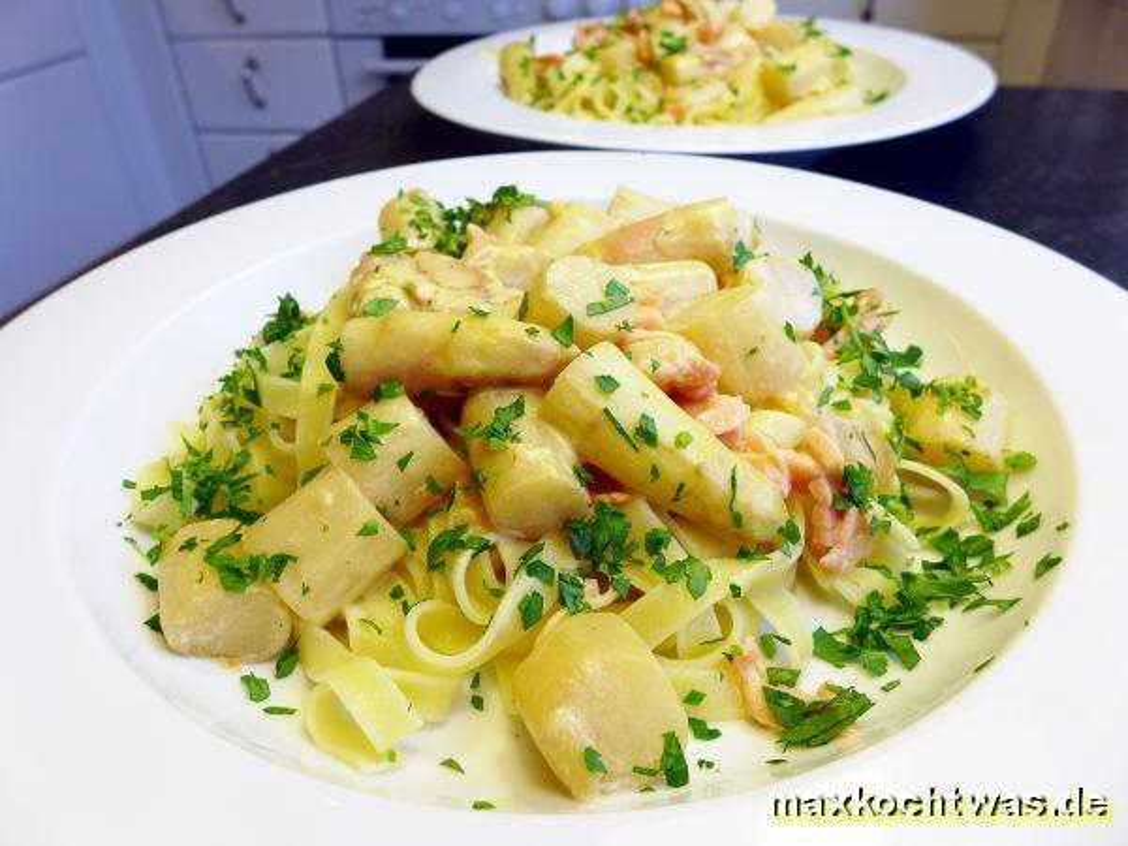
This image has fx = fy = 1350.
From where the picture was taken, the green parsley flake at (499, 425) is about 261 millimetres away.
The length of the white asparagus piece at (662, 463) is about 51 millimetres.
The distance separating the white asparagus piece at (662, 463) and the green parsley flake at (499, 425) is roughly 32 millimetres.
